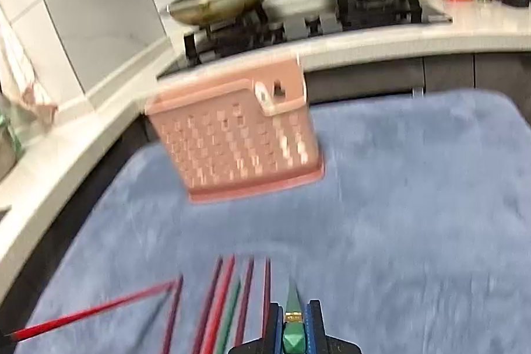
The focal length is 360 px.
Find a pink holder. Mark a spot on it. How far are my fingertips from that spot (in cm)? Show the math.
Where the fingertips would meet: pixel (297, 326), depth ≈ 12.9 cm
Pink holder: pixel (235, 132), depth ≈ 40.1 cm
Forward = object depth - fingertip depth = 40.1 - 12.9 = 27.2 cm
Right of the fingertips ≈ -6.9 cm
Down from the fingertips ≈ -14.4 cm
Distance = √(forward² + right² + down²) = √(27.2² + (-6.9)² + (-14.4)²) = 31.5 cm
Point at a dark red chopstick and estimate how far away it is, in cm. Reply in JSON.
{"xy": [173, 308], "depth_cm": 35.1}
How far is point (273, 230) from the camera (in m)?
0.400
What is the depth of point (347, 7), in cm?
85.7
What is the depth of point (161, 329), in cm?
33.5
